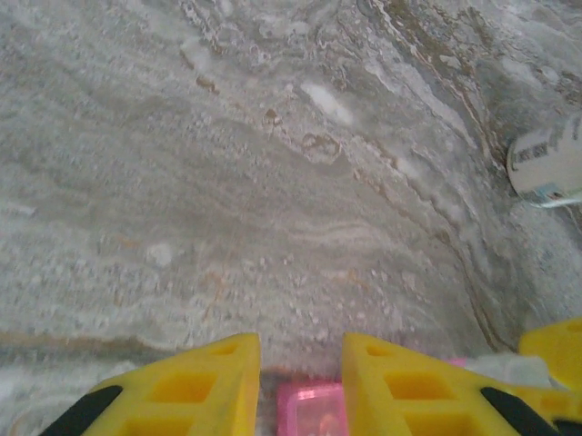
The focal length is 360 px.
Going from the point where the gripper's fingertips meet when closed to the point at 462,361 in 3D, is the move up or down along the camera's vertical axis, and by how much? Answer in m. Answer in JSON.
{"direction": "down", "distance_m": 0.042}

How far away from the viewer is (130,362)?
0.462ft

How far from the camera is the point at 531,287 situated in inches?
8.68

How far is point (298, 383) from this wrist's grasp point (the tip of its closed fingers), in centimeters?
8.1

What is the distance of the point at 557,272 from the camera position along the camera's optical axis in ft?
0.76

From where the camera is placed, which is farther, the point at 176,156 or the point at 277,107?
the point at 277,107

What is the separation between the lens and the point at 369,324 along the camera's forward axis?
7.05 inches

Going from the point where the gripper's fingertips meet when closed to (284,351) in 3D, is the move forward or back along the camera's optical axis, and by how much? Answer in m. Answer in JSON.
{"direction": "forward", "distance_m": 0.069}

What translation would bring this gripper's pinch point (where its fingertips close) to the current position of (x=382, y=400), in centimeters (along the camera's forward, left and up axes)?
(-3.3, -1.3, 0.4)

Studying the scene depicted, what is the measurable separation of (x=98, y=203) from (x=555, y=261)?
0.877ft

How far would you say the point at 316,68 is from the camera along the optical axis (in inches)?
7.53

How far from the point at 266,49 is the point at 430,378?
16.9 centimetres

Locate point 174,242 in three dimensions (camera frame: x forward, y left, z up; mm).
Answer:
(154, 52, -11)

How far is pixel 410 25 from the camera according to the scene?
0.719 ft

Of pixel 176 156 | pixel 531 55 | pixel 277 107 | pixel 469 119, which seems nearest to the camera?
pixel 176 156

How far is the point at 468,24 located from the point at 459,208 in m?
0.13

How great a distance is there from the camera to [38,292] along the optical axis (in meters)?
0.13

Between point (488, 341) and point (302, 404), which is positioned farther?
point (488, 341)

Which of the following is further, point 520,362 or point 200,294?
point 520,362

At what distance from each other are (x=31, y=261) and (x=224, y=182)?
3.21 inches

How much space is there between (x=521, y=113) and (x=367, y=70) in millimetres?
121

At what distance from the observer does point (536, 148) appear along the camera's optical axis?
0.683 ft

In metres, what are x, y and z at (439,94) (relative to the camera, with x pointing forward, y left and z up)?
(0.219, -0.089, 0.077)

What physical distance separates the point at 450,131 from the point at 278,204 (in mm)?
122

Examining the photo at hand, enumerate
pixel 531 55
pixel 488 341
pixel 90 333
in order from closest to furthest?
pixel 90 333, pixel 488 341, pixel 531 55

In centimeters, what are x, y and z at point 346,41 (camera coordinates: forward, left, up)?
(20.1, -2.9, 10.0)

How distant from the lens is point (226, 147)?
16.8 cm
